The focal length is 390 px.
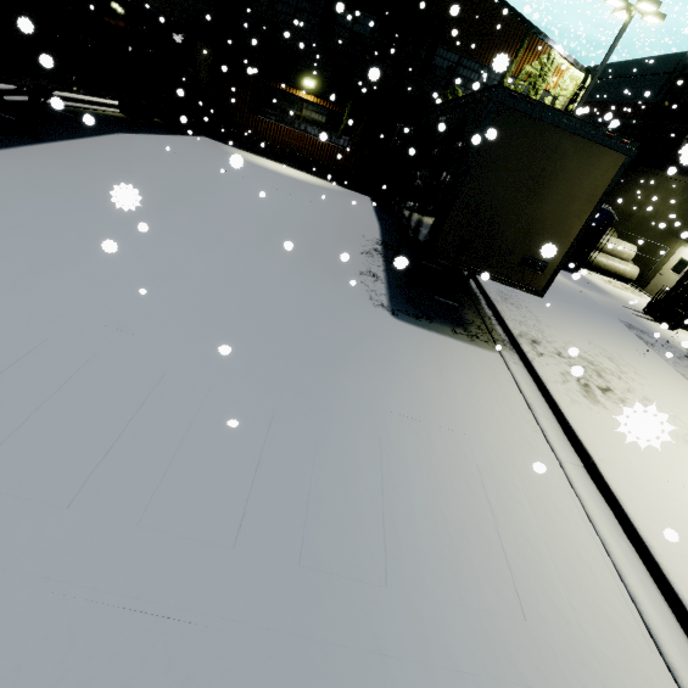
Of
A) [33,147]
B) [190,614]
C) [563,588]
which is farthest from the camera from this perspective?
[33,147]

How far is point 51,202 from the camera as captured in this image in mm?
7301

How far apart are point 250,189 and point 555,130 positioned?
29.4 ft

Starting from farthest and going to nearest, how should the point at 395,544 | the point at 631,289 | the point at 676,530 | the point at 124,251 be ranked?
the point at 631,289 → the point at 124,251 → the point at 676,530 → the point at 395,544

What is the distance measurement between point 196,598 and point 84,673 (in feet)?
2.45

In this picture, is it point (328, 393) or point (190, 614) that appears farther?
point (328, 393)

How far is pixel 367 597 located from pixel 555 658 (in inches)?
70.8

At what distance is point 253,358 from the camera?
5.52m

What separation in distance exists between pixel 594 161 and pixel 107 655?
344 inches

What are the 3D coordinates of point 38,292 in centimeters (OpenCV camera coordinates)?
(-410, -68, 511)

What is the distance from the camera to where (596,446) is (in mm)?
6131

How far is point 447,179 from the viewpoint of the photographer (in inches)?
287

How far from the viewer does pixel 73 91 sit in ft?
33.6

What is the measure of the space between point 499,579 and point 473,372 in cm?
398

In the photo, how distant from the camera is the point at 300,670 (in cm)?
279

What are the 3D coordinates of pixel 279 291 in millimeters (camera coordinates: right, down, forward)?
(-1247, -1001, 7438)

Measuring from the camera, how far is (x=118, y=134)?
41.5ft

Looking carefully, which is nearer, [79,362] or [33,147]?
[79,362]

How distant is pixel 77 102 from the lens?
585 inches

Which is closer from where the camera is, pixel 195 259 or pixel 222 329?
pixel 222 329

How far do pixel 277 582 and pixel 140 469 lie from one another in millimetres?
1623

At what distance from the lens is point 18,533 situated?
9.39ft

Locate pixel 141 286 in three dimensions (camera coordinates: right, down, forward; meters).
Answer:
(-3.18, -0.90, 6.03)
